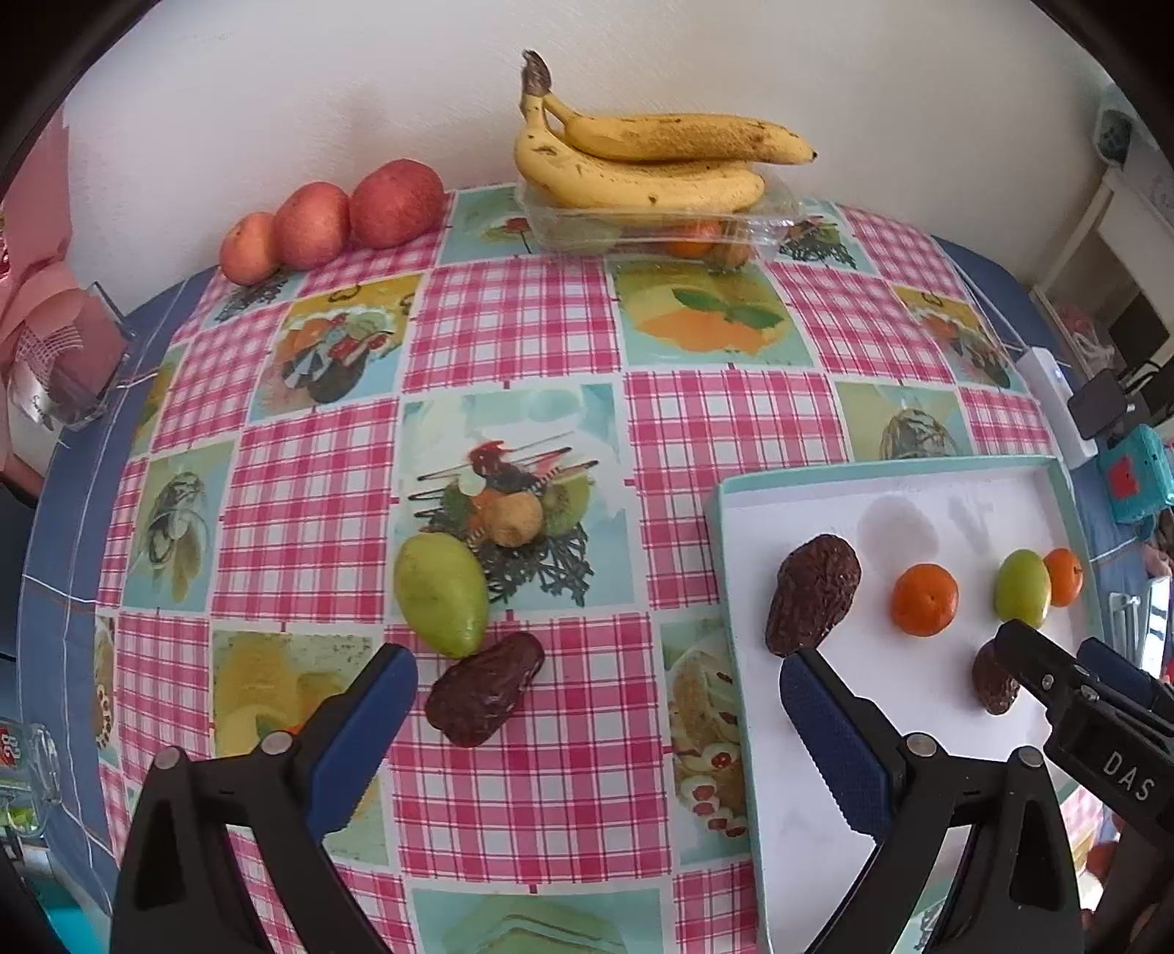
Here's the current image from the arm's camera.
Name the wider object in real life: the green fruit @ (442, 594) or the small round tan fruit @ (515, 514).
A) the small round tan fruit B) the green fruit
B) the green fruit
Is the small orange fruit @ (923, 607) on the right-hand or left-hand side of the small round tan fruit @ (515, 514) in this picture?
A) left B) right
B) right
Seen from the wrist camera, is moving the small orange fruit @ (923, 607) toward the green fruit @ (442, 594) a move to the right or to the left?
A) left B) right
A) left
